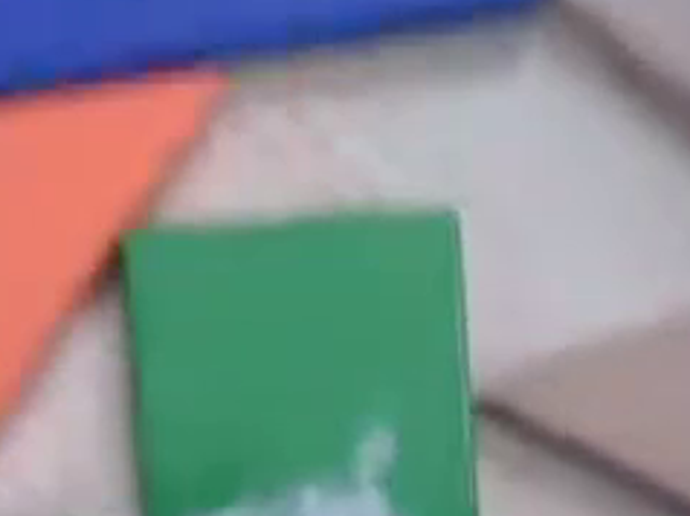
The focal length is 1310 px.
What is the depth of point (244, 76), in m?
0.145
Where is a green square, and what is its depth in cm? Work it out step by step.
Location: (300, 340)
Endpoints: (135, 399), (468, 374)
Size in pixels = √((468 − 135)² + (399 − 374)²) = 334 px
Physical size ≈ 3.7 cm
Distance from the camera = focal length × physical size / size in pixels = 1310 × 3.7 / 334 = 14.5 cm
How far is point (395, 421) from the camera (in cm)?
14.3
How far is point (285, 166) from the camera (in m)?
0.145
